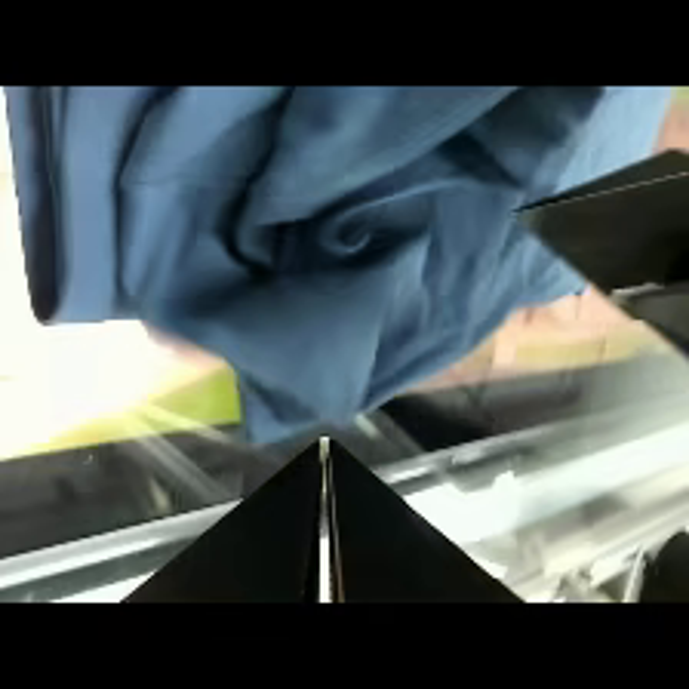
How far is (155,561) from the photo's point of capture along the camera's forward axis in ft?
1.11

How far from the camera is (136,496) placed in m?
0.32

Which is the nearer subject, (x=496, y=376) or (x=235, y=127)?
(x=235, y=127)

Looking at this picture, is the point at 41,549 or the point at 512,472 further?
the point at 512,472

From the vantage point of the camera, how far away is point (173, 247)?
283 mm

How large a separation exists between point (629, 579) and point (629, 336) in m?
0.23

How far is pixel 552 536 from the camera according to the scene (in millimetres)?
567

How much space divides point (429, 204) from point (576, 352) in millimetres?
210

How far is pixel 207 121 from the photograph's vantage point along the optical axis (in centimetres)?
26.6

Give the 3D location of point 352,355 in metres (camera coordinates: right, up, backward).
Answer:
(0.014, 0.001, -0.334)

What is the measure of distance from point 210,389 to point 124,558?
84 millimetres

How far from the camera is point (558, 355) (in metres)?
0.50

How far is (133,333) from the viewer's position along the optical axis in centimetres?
29.3

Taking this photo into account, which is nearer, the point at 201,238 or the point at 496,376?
the point at 201,238

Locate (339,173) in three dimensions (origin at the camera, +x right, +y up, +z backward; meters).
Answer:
(0.008, 0.076, -0.308)

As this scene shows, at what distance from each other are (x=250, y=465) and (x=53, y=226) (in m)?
0.15

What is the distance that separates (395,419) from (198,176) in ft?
0.63

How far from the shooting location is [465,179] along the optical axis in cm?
36.4

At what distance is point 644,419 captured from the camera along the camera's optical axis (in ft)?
2.02

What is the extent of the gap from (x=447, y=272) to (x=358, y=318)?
7.9cm

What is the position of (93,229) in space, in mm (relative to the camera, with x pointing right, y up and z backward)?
(-79, 44, -257)
